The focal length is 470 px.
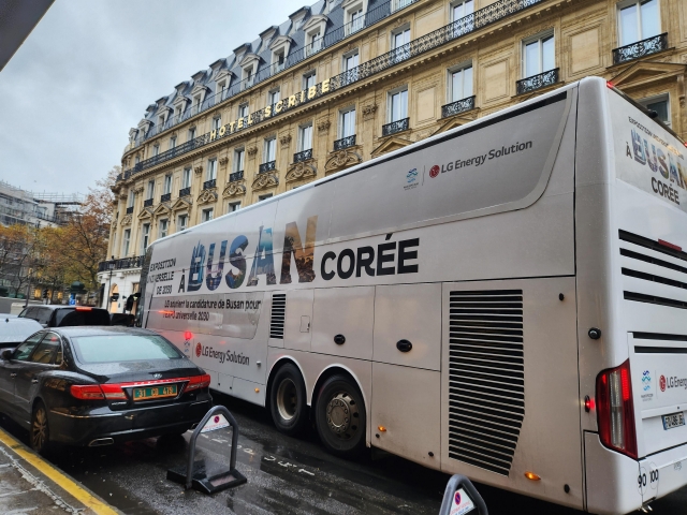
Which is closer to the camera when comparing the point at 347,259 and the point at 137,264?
the point at 347,259

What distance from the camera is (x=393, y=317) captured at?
534cm

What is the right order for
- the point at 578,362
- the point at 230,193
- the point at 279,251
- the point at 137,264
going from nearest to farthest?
the point at 578,362 < the point at 279,251 < the point at 230,193 < the point at 137,264

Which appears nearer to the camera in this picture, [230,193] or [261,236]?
[261,236]

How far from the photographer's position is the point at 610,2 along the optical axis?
623 inches

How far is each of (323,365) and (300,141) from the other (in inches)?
838

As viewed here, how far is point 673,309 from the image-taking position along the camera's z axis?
4.26m

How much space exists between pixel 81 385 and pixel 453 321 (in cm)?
405

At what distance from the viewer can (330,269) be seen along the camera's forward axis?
650 centimetres

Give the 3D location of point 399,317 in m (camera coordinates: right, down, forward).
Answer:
(0.63, 0.67, 5.25)

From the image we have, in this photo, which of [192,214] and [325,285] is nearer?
[325,285]

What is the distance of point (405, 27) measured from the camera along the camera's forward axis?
2212cm

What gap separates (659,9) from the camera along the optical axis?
1483 cm

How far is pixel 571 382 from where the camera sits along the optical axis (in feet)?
12.0

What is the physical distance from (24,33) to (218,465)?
15.3ft

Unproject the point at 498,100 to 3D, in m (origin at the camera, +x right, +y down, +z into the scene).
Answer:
(5.96, -6.05, 17.98)

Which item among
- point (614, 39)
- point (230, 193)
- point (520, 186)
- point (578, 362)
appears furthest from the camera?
point (230, 193)

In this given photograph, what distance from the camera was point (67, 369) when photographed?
551 cm

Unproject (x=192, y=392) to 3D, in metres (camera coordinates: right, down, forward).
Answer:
(-1.90, 1.69, 5.88)

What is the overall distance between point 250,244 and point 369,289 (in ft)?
11.7

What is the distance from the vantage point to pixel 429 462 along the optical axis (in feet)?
15.1

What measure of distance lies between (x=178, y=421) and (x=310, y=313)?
7.25 ft

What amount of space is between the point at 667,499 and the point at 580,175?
12.4 ft
